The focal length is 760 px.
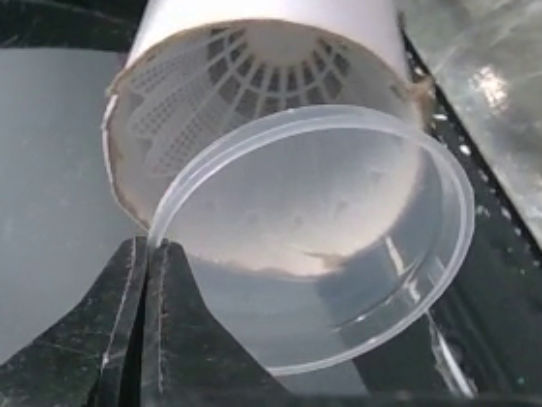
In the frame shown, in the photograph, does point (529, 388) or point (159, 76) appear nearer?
point (159, 76)

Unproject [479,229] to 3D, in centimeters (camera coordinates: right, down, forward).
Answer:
(10.4, 1.3, 40.0)

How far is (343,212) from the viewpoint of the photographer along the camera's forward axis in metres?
0.172

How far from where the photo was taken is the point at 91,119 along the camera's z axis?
58.7cm

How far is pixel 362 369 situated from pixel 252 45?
0.938 ft

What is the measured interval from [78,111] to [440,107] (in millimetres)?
305

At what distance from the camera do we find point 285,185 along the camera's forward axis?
168 mm

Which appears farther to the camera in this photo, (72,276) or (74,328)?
(72,276)

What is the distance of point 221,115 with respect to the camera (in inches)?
7.08

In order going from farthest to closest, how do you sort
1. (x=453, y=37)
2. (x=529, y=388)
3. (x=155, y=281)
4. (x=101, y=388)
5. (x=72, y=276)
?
(x=72, y=276) > (x=453, y=37) > (x=529, y=388) > (x=155, y=281) > (x=101, y=388)

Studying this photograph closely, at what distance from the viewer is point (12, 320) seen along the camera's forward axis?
0.647 m

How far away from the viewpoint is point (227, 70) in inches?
7.06

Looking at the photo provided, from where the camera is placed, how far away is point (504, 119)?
39.7 cm

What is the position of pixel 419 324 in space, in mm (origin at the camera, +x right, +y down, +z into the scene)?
(76, 63, 413)

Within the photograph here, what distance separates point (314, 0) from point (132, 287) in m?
0.077

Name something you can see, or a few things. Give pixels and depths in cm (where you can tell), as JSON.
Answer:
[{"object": "clear round plastic cap", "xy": [320, 235]}, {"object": "white lattice shuttlecock", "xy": [225, 80], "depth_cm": 17.9}]

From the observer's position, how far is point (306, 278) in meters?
0.174

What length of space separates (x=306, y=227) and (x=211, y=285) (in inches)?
0.99
